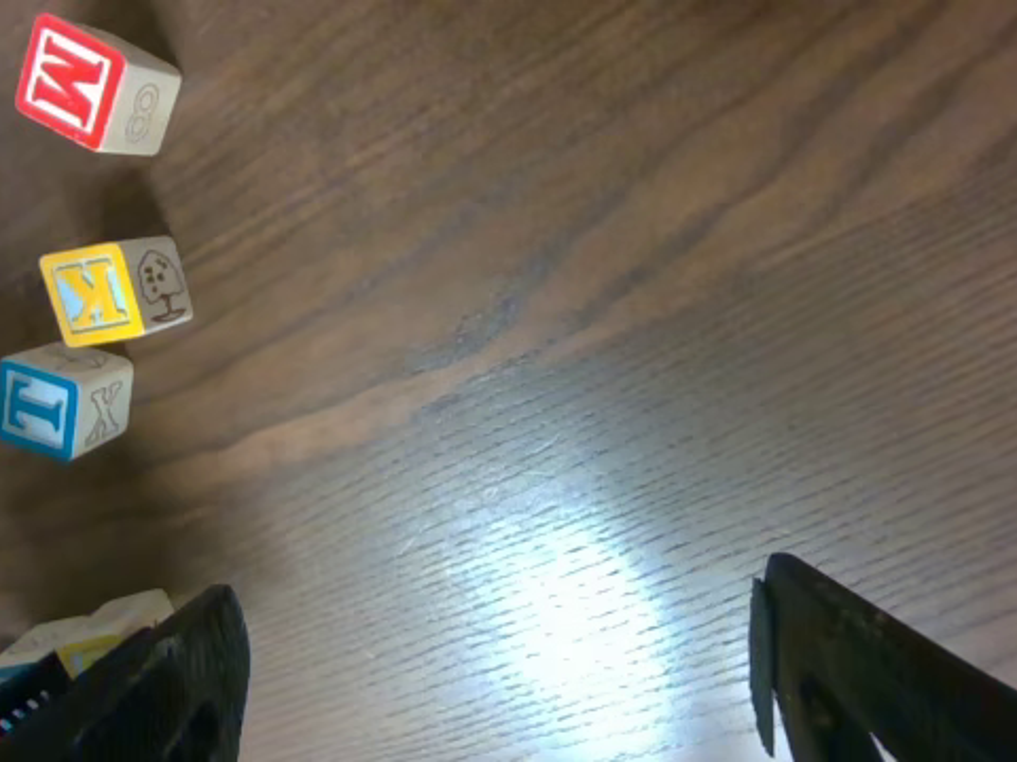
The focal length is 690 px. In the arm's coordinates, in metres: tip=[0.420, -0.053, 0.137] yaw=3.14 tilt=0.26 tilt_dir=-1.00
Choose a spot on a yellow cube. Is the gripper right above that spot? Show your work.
Yellow cube: pixel (115, 282)
Where the gripper would land: (546, 390)
Offset right in the image ~ -0.134 m
Offset up in the image ~ 0.038 m
Image right, in the arm's axes = (cos(yaw), sin(yaw)) = (cos(3.14), sin(3.14)) = (-1.000, 0.002)
Image up, in the arm's axes = (-sin(yaw), cos(yaw)) = (-0.002, -1.000)
Move = offset right * image right + offset up * image up = -0.134 * (-1.000, 0.002) + 0.038 * (-0.002, -1.000) = (0.134, -0.038) m
New position = tip + move = (0.420, -0.053) + (0.134, -0.038) = (0.554, -0.091) m
Distance to move = sqrt(0.134**2 + (-0.038)**2) = 0.139 m
Lined up (within 0.02 m)? 0.139 >= 0.02, so no
